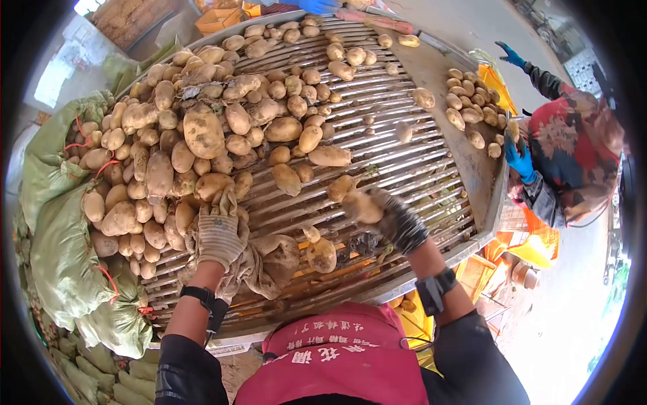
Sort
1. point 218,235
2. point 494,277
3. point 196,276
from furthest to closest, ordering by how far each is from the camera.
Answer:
1. point 494,277
2. point 218,235
3. point 196,276

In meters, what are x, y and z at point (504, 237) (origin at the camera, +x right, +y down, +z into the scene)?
(1.506, 0.244, 1.177)

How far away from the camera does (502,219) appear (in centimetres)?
109.8

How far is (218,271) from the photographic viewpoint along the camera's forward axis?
1.093 feet

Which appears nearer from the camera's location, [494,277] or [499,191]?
[499,191]

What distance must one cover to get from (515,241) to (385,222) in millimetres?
1558

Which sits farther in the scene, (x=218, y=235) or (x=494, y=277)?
(x=494, y=277)

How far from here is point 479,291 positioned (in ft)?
2.101

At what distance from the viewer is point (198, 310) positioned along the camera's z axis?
24.1 centimetres

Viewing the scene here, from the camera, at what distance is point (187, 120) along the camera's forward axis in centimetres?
31.3

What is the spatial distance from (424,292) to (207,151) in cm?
46.0

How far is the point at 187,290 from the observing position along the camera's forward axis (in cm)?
26.9

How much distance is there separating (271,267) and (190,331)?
0.272 metres

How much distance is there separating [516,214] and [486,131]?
96.0cm

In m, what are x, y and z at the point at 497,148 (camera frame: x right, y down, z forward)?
(0.604, -0.201, 0.491)

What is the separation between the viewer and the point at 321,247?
42.6 cm

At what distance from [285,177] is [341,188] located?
12.5cm

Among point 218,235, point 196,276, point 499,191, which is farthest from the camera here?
point 499,191

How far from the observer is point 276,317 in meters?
0.474

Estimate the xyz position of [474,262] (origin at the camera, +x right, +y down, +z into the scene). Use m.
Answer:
(1.105, 0.388, 1.150)

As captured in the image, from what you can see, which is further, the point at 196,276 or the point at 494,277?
the point at 494,277

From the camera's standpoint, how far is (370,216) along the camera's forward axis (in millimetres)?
368

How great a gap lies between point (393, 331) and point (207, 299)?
1.138ft
